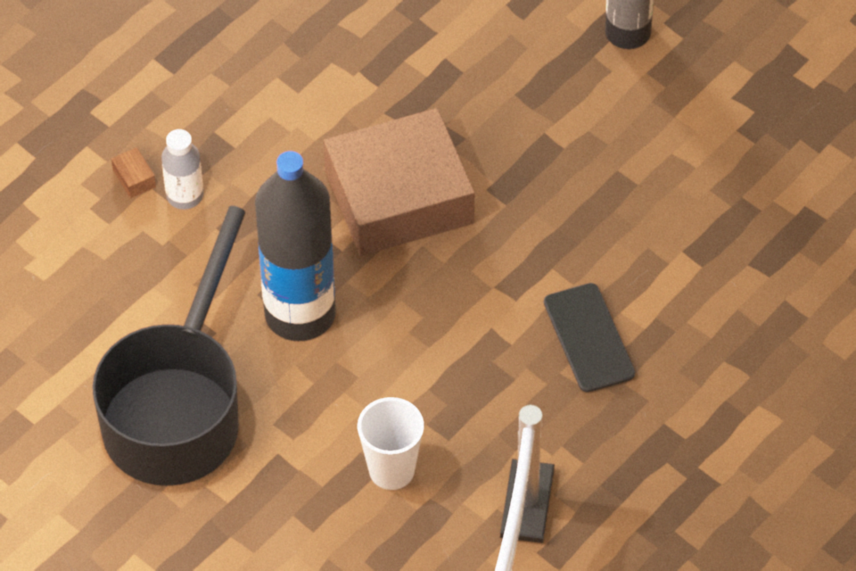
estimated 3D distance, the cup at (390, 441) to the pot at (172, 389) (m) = 0.3
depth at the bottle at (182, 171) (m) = 4.1
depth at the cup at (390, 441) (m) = 4.0
